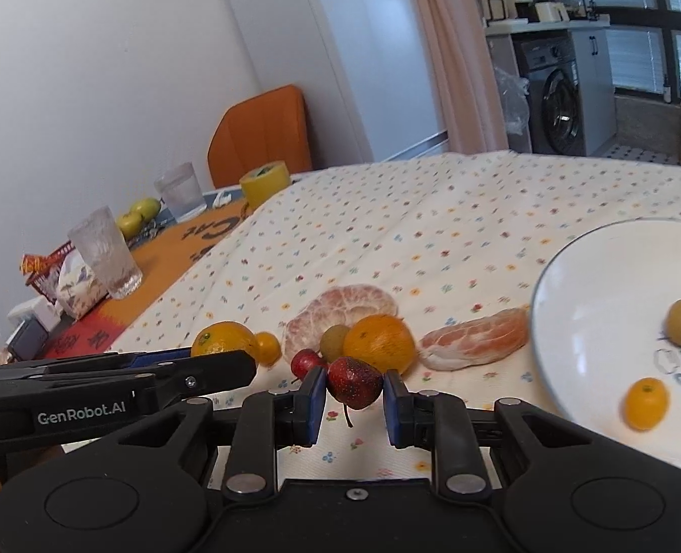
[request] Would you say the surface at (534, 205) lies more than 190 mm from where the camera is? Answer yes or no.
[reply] yes
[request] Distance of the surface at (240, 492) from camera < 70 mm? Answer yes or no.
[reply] yes
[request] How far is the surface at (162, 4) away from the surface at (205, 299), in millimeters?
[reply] around 1300 mm
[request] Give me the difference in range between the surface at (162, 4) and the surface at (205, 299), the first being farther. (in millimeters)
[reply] around 623 mm
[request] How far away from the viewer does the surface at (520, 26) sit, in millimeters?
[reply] around 1156 mm
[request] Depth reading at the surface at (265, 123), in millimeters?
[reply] around 1155 mm
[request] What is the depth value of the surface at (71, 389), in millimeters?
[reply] around 96 mm
